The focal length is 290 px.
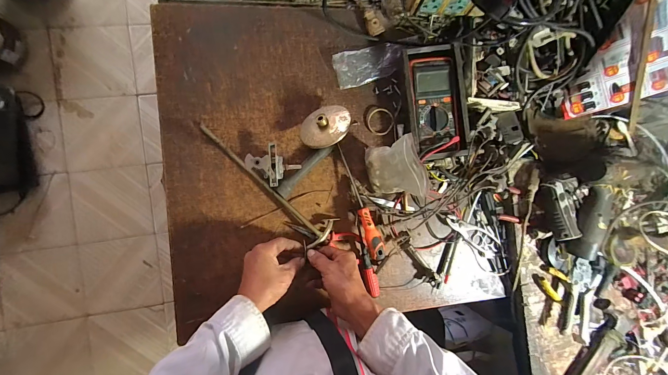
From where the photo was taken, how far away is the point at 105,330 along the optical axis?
3.909ft

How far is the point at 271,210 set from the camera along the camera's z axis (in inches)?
20.72

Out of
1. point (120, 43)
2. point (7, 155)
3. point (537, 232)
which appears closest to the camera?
point (537, 232)

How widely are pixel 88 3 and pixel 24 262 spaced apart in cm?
104.0

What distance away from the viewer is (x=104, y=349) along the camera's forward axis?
1204mm

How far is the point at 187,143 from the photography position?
499mm

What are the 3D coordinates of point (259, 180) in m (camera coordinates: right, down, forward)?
(-0.130, -0.012, 0.505)

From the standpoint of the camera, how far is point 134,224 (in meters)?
1.22

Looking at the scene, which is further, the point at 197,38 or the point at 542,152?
the point at 542,152

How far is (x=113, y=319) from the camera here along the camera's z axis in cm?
119.4

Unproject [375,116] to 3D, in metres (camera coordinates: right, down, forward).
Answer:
(0.080, -0.137, 0.559)

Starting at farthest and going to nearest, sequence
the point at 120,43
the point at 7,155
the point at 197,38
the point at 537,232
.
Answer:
the point at 120,43
the point at 7,155
the point at 537,232
the point at 197,38

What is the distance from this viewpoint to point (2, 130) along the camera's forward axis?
100.6 centimetres

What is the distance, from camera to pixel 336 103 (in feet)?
1.80

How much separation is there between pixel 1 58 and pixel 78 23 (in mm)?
288

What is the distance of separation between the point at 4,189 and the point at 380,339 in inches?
57.36

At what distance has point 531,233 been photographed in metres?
0.57

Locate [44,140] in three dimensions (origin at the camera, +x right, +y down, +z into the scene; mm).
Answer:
(-1128, -183, 1132)

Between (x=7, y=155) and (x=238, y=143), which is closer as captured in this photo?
(x=238, y=143)

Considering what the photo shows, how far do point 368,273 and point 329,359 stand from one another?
0.635 ft

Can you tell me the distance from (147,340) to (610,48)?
1.70 metres

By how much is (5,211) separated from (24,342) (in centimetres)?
51.8
